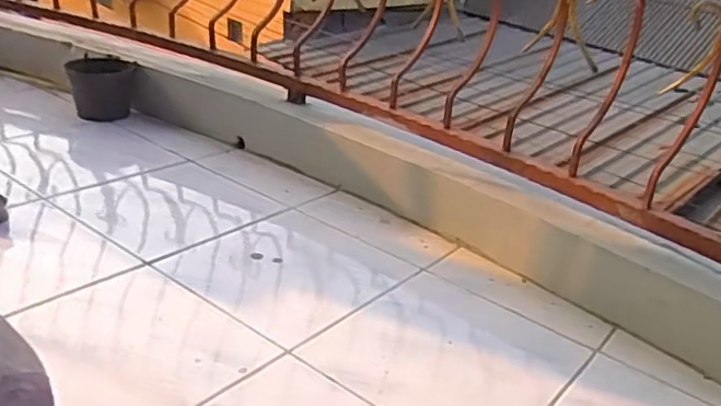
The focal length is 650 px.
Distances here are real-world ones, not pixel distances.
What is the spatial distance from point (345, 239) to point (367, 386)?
42.3 cm

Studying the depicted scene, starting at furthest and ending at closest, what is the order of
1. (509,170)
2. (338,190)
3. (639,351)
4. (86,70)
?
(86,70)
(338,190)
(509,170)
(639,351)

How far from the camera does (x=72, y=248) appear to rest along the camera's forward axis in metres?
1.068

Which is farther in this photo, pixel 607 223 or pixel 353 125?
pixel 353 125

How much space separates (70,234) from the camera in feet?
3.578

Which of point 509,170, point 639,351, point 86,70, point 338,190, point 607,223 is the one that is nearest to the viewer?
point 639,351

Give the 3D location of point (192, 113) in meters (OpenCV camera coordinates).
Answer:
(-0.381, -0.204, 1.531)

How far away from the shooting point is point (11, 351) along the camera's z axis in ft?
1.417

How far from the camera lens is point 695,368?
861 millimetres

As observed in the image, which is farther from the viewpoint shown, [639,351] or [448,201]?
[448,201]

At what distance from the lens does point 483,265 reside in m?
1.102

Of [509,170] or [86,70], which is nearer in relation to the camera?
[509,170]

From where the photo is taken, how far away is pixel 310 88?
4.578 feet

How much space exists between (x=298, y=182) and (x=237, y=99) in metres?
0.261

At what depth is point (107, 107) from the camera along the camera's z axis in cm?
157.5

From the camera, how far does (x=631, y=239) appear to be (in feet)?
3.162

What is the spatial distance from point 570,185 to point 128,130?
1.014 metres

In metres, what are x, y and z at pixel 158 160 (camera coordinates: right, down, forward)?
(-0.429, -0.091, 1.439)

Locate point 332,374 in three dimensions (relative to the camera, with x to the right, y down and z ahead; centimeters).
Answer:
(-3.4, 21.3, 81.6)

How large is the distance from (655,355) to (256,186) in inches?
31.19

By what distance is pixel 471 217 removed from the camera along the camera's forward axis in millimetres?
1112

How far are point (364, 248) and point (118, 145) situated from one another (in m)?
0.702

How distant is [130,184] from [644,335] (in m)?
1.524
